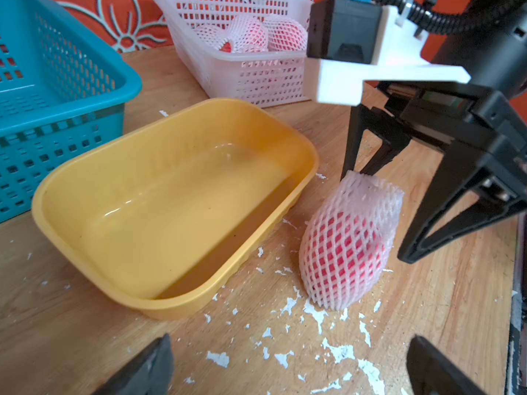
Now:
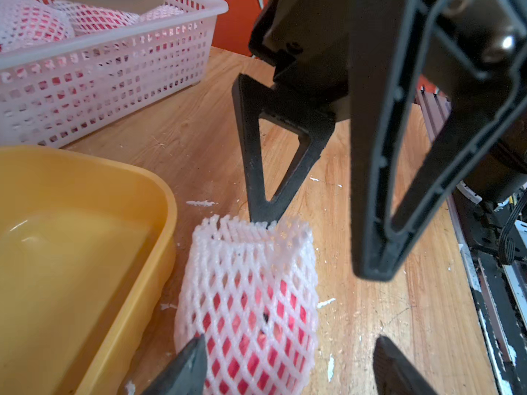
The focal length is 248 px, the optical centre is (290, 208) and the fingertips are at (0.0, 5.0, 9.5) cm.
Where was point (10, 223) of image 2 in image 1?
[222, 141]
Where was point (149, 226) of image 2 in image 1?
[288, 174]
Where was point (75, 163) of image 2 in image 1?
[268, 120]
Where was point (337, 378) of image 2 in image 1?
[380, 313]
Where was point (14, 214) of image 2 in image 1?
[225, 138]
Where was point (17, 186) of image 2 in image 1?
[234, 123]
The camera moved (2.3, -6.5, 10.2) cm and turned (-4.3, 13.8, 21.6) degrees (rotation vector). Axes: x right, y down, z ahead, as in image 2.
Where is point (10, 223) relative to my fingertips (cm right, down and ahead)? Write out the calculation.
Same point in image 1: (222, 141)
Lens distortion: small
Corrected for the turn = (222, 141) rotated by (4.3, -13.8, -21.6) degrees = (123, 158)
Parallax in x = 123 − 10 = 113 px
Pixels from centre = 123 − 290 = -167 px
Depth = (focal length × move right − pixels from centre × move ahead) / parallax = (248 × 2.3 − (-167) × 10.2) / 113 = (570.4 − (-1703.4)) / 113 = 2273.8 / 113 = 20.1 cm
Right of the camera ≈ -22.8 cm
Down from the camera ≈ 1.1 cm
Offset = (right, down, depth) − fingertips = (-22.8, 1.1, 20.1) − (0.0, 5.0, 9.5) = (-22.8, -3.9, 10.6) cm
Would closing now pinch that exact spot? no
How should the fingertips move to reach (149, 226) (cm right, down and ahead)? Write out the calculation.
Same point in image 1: (288, 174)
Lens distortion: small
Corrected for the turn = (288, 174) rotated by (4.3, -13.8, -21.6) degrees = (211, 168)
Parallax in x = 211 − 149 = 62 px
Pixels from centre = 211 − 290 = -79 px
Depth = (focal length × move right − pixels from centre × move ahead) / parallax = (248 × 2.3 − (-79) × 10.2) / 62 = (570.4 − (-805.8)) / 62 = 1376.2 / 62 = 22.2 cm
Right of the camera = (x − centre x) × depth / focal length = (149 − 290) × 22.2 / 248 = -12.6 cm
Down from the camera = (y − centre y) × depth / focal length = (226 − 208) × 22.2 / 248 = 1.6 cm
Offset = (right, down, depth) − fingertips = (-12.6, 1.6, 22.2) − (0.0, 5.0, 9.5) = (-12.6, -3.4, 12.7) cm
Would closing now pinch that exact spot? no
